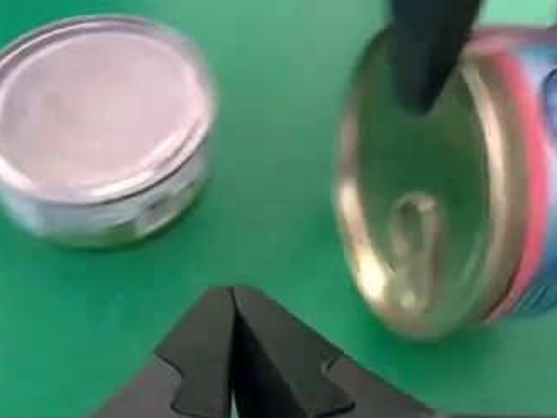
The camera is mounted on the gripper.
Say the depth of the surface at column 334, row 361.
It's roughly 2.9 in from the lens.
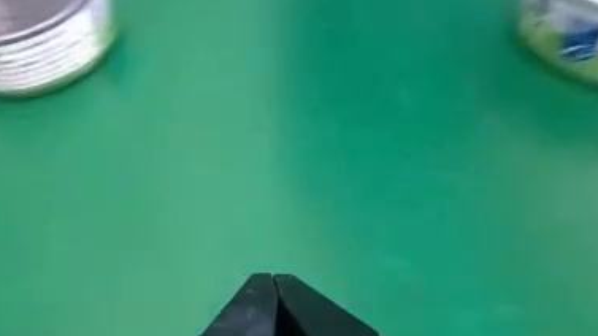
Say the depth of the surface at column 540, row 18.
It's roughly 8.9 in from the lens.
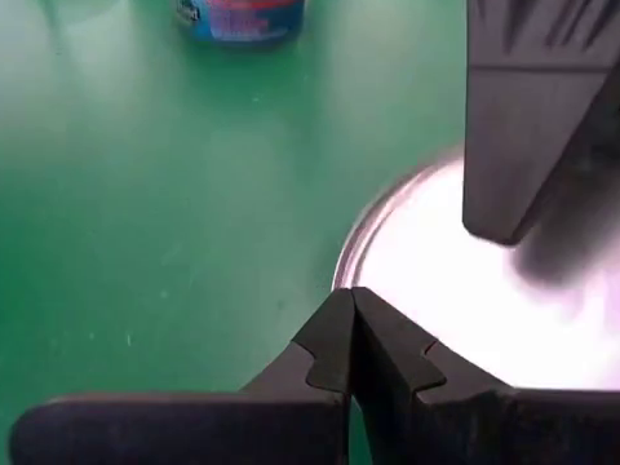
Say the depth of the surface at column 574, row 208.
It's roughly 4.2 in from the lens.
